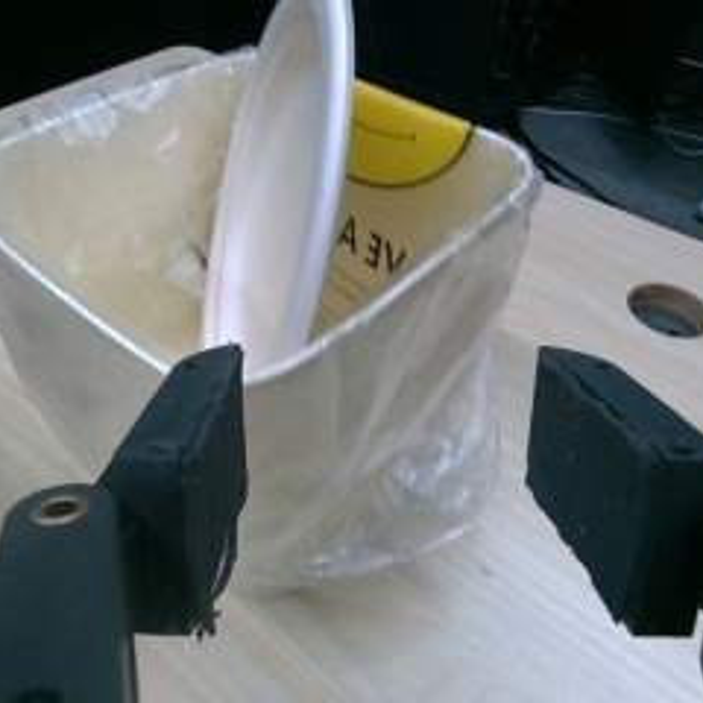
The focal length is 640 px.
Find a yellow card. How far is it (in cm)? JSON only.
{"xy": [411, 139], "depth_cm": 25.0}
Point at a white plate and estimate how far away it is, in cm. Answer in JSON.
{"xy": [285, 177], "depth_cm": 27.5}
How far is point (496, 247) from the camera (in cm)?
20.2
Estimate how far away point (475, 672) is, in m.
0.240
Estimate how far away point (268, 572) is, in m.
0.206
